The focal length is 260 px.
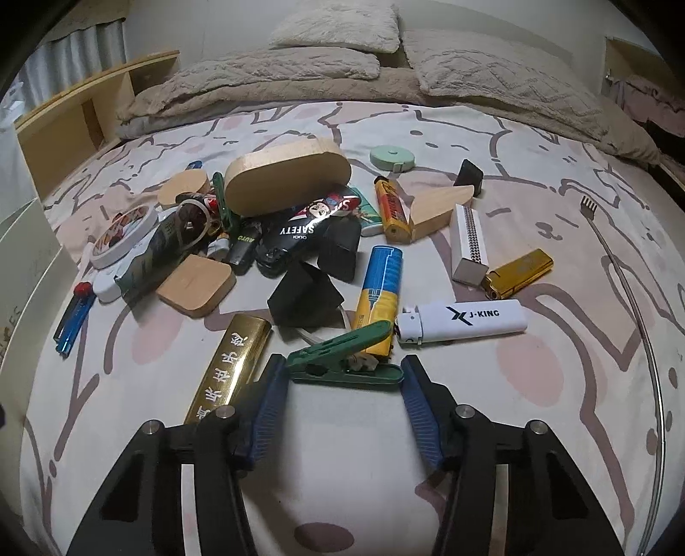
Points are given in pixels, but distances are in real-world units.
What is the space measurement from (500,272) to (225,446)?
0.172 m

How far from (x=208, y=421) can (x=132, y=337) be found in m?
0.124

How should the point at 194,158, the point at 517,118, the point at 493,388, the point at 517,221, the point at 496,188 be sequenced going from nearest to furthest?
the point at 493,388 < the point at 517,221 < the point at 496,188 < the point at 194,158 < the point at 517,118

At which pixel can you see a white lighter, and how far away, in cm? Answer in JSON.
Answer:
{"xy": [463, 320], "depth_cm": 12.6}

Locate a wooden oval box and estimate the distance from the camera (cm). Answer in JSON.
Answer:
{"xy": [286, 177], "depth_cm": 16.2}

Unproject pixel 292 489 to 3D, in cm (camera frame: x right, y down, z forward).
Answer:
(-2.2, 8.1, 8.7)

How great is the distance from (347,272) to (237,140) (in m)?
0.357

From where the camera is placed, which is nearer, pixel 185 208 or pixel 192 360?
pixel 192 360

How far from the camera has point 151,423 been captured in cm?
6.3

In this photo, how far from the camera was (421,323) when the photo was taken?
12.7cm

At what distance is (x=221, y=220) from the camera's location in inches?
7.11

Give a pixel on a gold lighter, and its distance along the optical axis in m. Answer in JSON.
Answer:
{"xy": [231, 368], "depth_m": 0.115}

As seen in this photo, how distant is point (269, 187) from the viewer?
164 mm

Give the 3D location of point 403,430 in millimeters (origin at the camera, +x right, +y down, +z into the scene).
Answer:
(25, 59, 102)

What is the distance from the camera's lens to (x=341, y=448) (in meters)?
0.099

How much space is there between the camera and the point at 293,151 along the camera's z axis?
0.156 m

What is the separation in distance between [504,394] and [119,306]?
0.884ft

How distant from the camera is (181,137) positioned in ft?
1.370

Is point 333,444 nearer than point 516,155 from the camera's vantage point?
Yes

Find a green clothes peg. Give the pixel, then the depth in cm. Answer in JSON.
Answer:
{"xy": [343, 359], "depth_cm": 11.3}

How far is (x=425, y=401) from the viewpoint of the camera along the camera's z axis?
3.31 inches

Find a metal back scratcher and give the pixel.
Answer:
(629, 291)
